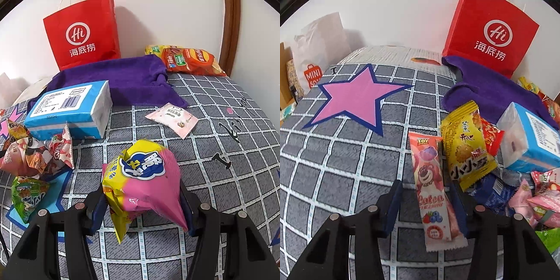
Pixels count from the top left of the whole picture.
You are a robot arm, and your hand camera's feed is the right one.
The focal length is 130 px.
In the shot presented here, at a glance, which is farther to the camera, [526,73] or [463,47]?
[526,73]

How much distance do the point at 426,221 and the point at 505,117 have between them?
0.185 metres

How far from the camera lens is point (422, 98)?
207 mm

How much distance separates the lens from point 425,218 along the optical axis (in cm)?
10.1

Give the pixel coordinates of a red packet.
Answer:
(491, 137)

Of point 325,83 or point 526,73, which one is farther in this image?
point 526,73

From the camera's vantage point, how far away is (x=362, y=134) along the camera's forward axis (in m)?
0.147

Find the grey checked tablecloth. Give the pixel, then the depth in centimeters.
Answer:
(327, 164), 11.6 centimeters

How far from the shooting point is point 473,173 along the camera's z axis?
11.6 cm

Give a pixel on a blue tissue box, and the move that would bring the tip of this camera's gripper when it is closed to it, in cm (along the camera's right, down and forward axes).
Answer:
(534, 140), offset (13.5, -4.7, -0.9)

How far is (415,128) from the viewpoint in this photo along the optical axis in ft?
0.548

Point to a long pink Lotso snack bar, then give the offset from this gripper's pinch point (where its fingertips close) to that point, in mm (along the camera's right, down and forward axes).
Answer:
(431, 183), offset (5, -7, -18)

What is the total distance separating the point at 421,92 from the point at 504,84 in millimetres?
276

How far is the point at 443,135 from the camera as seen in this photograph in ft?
0.471

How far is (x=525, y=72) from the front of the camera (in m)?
0.380

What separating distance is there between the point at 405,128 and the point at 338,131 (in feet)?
0.283

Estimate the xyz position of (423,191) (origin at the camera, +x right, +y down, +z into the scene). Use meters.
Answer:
(0.003, 0.045, 0.111)

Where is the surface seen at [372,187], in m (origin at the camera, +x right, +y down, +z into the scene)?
(-0.046, 0.044, 0.115)

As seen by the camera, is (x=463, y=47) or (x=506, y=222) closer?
(x=506, y=222)

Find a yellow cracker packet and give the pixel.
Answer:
(468,148)

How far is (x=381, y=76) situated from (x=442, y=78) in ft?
0.413

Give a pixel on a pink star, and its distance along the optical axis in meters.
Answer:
(355, 97), 0.186 meters

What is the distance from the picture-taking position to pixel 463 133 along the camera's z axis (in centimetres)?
11.9
